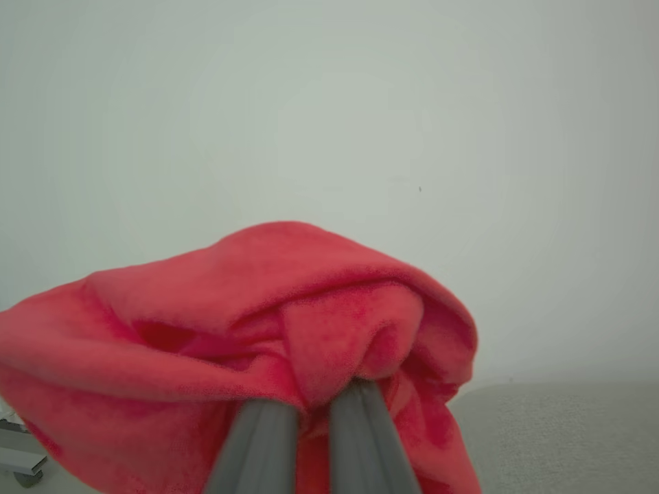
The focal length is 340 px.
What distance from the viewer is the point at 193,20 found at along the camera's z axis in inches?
21.57

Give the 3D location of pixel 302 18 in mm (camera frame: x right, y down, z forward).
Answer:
(-41, -341, 518)

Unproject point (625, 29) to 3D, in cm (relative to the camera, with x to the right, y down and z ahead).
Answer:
(38.4, -28.4, 44.0)

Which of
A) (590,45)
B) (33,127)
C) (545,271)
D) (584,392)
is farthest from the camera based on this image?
(33,127)

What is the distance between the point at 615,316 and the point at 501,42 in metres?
0.45

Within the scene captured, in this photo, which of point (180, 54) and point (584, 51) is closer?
point (584, 51)

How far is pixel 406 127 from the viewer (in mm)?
525

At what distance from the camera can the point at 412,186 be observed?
0.54m

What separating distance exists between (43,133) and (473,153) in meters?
0.80

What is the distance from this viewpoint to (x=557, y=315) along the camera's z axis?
21.35 inches

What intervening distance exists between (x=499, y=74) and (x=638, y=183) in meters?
0.25

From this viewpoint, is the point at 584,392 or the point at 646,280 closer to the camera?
the point at 584,392

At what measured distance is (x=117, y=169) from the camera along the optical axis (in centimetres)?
63.4

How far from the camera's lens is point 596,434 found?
0.32 metres

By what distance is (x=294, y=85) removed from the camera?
21.37 inches

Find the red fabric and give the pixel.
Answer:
[213, 343]

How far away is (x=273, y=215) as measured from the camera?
59.6 centimetres

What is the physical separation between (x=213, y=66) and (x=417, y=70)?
1.060ft
